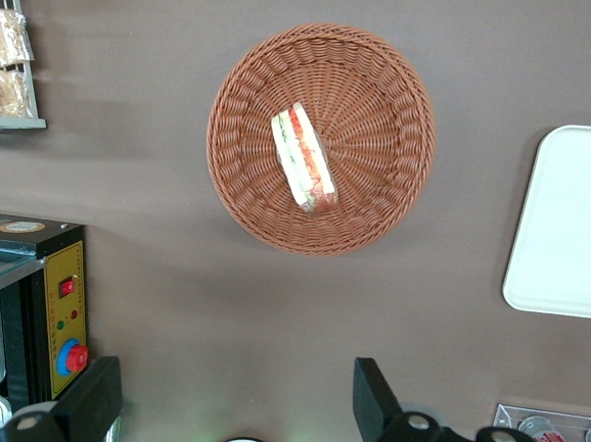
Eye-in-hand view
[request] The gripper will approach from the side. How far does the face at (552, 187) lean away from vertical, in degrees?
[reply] 90 deg
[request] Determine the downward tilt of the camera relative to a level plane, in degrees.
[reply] 77 deg
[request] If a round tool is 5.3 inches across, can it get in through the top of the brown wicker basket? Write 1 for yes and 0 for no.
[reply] 1
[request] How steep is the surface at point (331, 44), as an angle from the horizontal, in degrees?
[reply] 62 deg
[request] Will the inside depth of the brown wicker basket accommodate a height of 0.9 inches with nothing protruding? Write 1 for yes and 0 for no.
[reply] 1
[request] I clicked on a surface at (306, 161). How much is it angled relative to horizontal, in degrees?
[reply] 42 deg
